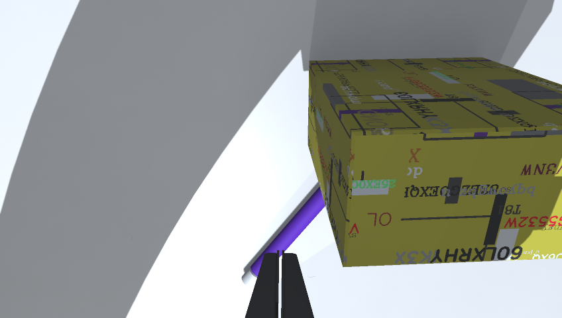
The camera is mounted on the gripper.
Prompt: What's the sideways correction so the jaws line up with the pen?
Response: Maybe 3mm to the right.

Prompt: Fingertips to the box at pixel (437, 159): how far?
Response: Estimated at 58mm.

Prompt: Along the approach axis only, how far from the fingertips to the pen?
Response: 60mm more.

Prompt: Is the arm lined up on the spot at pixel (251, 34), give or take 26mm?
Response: Nope.

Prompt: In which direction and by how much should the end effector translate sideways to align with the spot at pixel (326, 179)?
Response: Roughly 16mm to the right for the spot at pixel (326, 179).

